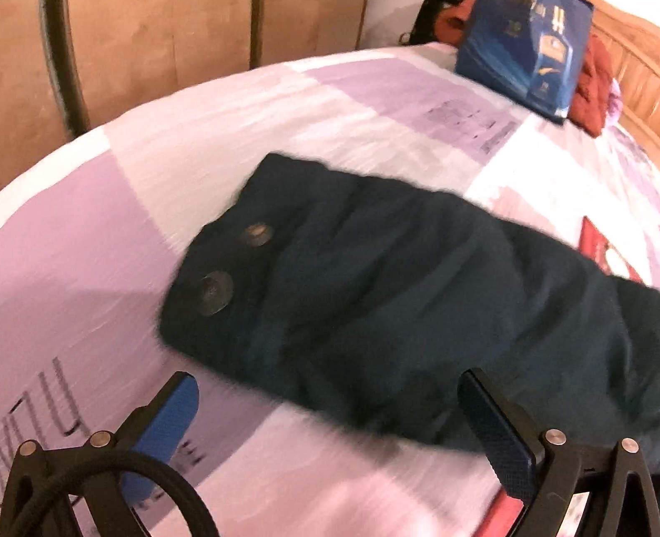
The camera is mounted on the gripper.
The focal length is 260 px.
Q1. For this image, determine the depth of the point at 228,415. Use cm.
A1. Around 12 centimeters.

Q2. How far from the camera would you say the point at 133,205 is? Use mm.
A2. Around 198 millimeters.

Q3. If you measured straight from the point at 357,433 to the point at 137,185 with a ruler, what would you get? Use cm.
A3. Around 30 centimeters.

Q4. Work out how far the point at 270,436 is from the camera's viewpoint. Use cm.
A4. Around 12 centimeters.

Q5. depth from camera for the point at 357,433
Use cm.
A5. Around 13 centimeters.

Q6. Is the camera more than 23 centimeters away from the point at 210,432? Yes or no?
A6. No.

